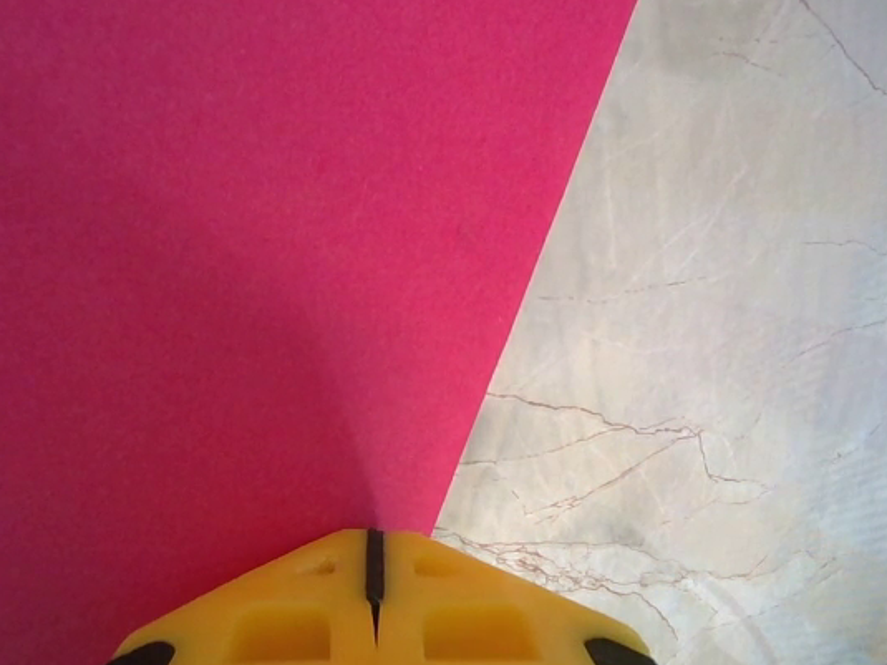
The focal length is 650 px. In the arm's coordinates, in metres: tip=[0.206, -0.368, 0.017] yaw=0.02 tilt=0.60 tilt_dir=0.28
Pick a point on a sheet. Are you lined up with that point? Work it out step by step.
Sheet: pixel (181, 223)
Spot straight below the gripper: (366, 560)
Gap right in the image ≈ -0.023 m
Gap up in the image ≈ 0.051 m
Image right, in the arm's axes = (cos(yaw), sin(yaw)) = (cos(0.02), sin(0.02)) = (1.000, 0.020)
Image up, in the arm's axes = (-sin(yaw), cos(yaw)) = (-0.020, 1.000)
Move = gap right · image right + gap up · image up = -0.023 · (1.000, 0.020) + 0.051 · (-0.020, 1.000) = (-0.024, 0.051) m
New position = tip + move = (0.206, -0.368) + (-0.024, 0.051) = (0.182, -0.317) m
Length of the move = √((-0.024)² + 0.051²) = 0.056 m
Lined up (within 0.02 m)? 0.056 ≥ 0.02, so no
